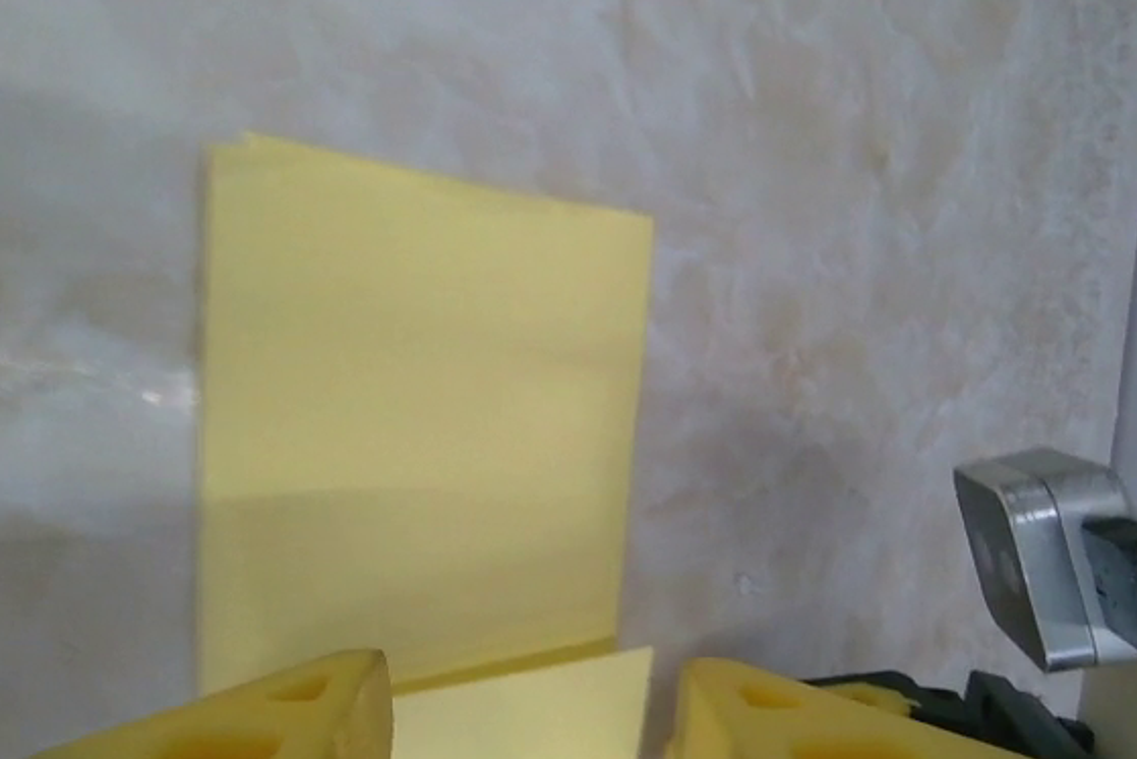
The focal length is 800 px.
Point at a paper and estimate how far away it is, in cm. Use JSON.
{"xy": [422, 355], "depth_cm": 15.7}
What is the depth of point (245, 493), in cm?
13.6
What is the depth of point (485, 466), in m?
0.170
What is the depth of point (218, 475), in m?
0.132
